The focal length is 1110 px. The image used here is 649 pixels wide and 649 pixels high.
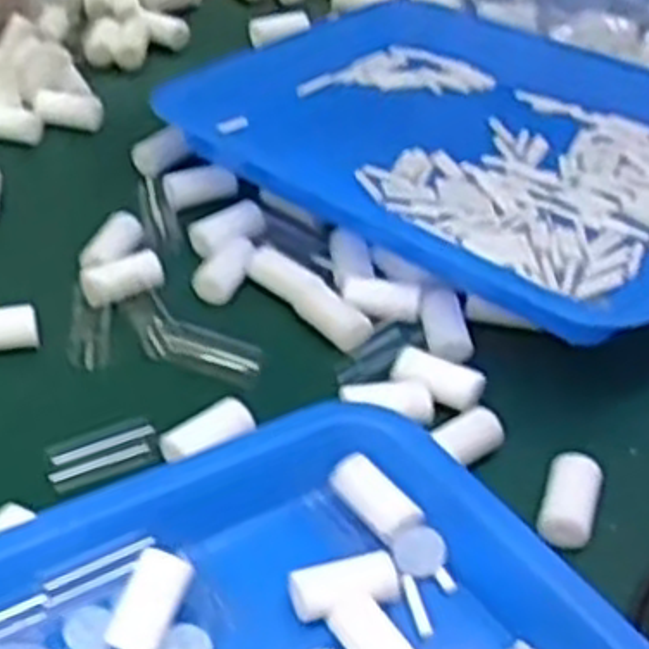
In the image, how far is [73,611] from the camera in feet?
1.383

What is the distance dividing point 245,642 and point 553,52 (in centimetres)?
52.1

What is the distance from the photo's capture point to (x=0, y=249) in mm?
622

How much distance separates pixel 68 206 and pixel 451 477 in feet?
1.034

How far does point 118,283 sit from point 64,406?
3.20 inches

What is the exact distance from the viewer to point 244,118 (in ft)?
2.349

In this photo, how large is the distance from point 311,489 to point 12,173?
1.132ft

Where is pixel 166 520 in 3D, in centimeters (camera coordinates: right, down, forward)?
(-6.6, 8.2, 45.6)

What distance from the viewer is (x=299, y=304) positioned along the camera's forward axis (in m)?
0.586

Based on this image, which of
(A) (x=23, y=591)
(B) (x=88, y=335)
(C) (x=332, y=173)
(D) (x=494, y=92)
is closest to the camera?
(A) (x=23, y=591)

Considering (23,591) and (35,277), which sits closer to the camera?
(23,591)

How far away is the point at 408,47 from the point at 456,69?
44mm

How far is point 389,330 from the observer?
58.9cm

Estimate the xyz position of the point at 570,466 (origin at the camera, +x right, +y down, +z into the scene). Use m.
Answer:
(0.107, 0.063, 0.492)

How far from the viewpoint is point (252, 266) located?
2.000ft

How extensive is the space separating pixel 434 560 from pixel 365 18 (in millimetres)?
496

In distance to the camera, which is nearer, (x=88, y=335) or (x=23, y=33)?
(x=88, y=335)

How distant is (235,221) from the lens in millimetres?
633

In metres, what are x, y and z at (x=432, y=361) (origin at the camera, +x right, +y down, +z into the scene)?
(0.052, 0.019, 0.547)

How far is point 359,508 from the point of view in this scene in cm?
47.0

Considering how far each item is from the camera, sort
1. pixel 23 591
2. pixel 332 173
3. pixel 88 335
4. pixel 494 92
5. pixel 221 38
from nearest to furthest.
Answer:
pixel 23 591, pixel 88 335, pixel 332 173, pixel 494 92, pixel 221 38

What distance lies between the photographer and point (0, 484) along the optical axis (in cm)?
49.8

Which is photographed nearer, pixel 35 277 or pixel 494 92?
pixel 35 277
